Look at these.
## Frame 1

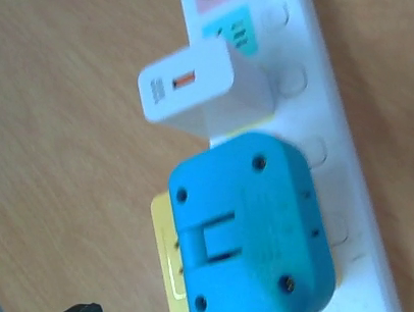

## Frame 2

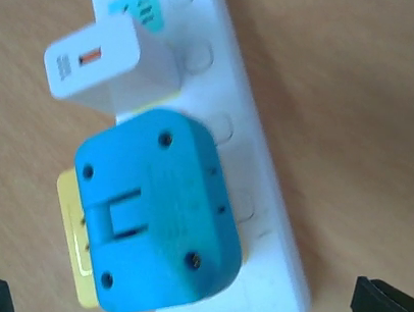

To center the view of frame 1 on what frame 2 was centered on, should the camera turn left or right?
Right.

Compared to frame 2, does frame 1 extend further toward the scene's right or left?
Left.

